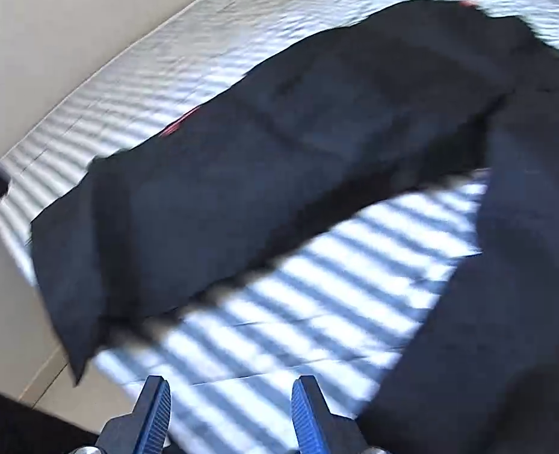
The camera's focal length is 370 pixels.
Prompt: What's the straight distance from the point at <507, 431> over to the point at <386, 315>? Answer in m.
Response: 0.092 m.

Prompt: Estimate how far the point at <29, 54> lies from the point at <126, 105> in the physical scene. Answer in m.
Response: 0.291 m.

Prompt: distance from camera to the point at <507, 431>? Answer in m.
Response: 0.124 m.

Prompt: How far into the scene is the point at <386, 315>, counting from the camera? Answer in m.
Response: 0.192 m.

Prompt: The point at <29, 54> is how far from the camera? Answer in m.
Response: 0.500 m.

